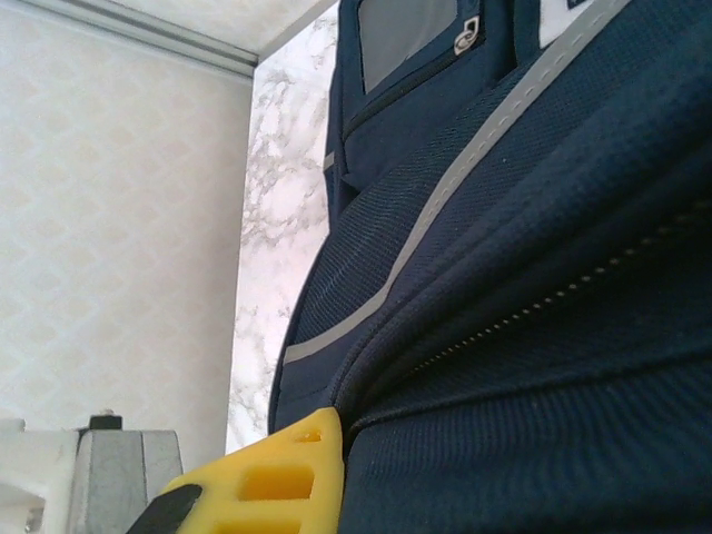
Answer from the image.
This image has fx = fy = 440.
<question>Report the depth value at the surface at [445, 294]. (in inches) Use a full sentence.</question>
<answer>The distance between the lens and the surface at [445, 294] is 2.8 inches.</answer>
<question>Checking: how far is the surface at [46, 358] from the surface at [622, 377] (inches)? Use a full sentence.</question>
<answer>From the surface at [46, 358] to the surface at [622, 377] it is 25.9 inches.</answer>
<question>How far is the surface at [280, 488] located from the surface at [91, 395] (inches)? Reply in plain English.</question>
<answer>Straight-line distance, the surface at [280, 488] to the surface at [91, 395]: 24.6 inches.</answer>
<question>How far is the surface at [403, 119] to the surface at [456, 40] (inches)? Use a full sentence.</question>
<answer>As the crow flies, the surface at [403, 119] to the surface at [456, 40] is 2.1 inches.</answer>
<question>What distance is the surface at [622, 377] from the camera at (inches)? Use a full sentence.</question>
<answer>By my estimate, the surface at [622, 377] is 2.0 inches from the camera.</answer>
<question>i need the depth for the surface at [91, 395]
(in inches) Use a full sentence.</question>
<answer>The camera's distance to the surface at [91, 395] comes out to 22.8 inches.</answer>
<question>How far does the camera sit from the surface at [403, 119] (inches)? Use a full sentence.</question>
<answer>From the lens, the surface at [403, 119] is about 10.6 inches away.</answer>
